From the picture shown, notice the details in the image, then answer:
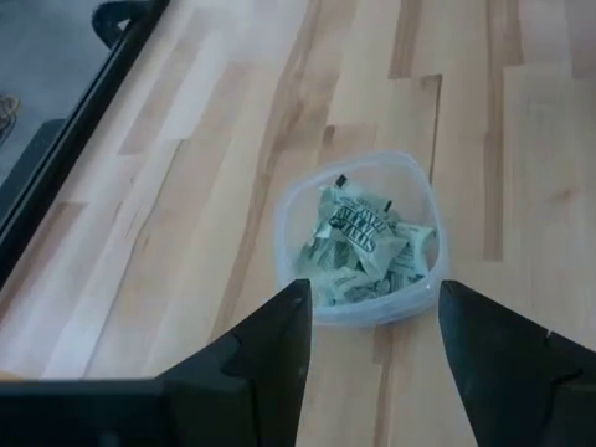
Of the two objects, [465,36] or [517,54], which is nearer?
[517,54]

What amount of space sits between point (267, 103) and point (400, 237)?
21.4cm

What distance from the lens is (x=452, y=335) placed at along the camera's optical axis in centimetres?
9.1

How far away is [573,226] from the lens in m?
0.21

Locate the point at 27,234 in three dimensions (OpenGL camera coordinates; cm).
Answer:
(-24.6, -1.0, -39.4)

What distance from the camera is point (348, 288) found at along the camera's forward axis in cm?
18.9

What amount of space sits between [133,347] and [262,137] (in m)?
0.18

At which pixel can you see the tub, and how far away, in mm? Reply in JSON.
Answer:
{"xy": [361, 242], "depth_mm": 194}

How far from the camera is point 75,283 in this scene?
1.118 feet

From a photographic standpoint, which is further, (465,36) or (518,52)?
(465,36)

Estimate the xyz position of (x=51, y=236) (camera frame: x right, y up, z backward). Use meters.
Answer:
(-0.220, -0.012, -0.383)

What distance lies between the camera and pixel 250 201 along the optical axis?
31.0 centimetres

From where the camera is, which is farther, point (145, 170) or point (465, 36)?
point (145, 170)

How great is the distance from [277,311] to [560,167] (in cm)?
22.1

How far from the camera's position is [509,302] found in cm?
20.2

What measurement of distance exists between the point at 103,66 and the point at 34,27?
11.115ft

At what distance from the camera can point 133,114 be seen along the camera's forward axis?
0.43m

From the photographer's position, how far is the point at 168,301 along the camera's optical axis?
0.29 meters
